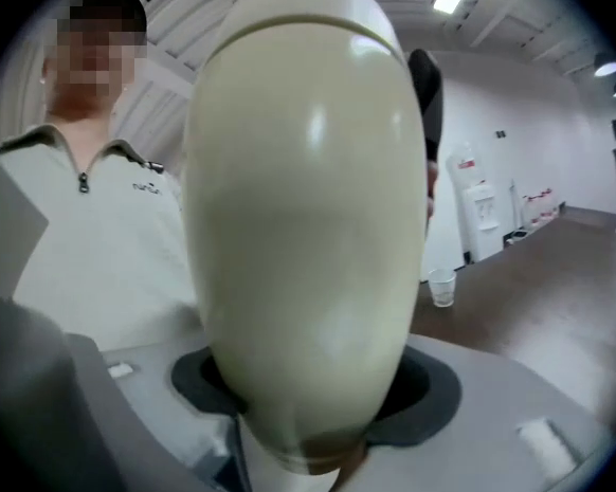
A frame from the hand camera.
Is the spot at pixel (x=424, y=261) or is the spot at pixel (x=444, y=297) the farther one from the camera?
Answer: The spot at pixel (x=424, y=261).
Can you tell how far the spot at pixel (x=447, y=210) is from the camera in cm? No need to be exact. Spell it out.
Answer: One hundred nineteen centimetres.
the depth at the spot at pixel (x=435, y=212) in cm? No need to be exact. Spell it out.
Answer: One hundred twenty-two centimetres.
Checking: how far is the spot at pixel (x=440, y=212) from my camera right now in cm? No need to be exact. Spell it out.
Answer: One hundred twenty-one centimetres.
